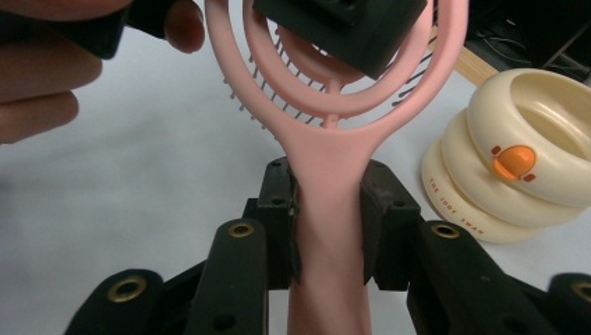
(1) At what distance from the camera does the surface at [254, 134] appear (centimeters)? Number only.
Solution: 26.3
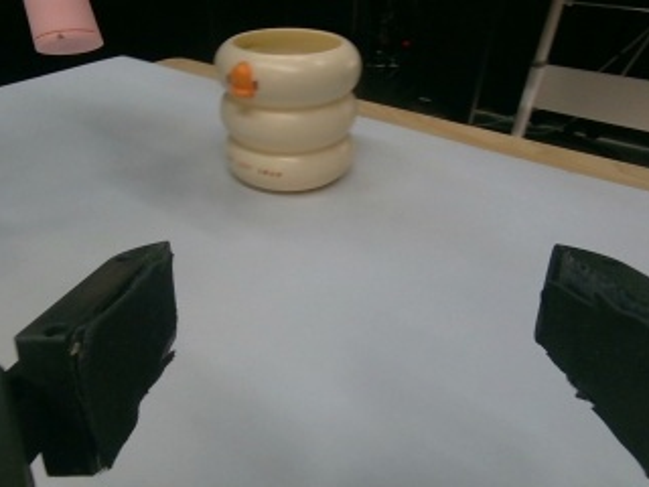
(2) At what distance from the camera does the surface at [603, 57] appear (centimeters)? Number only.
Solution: 161.7
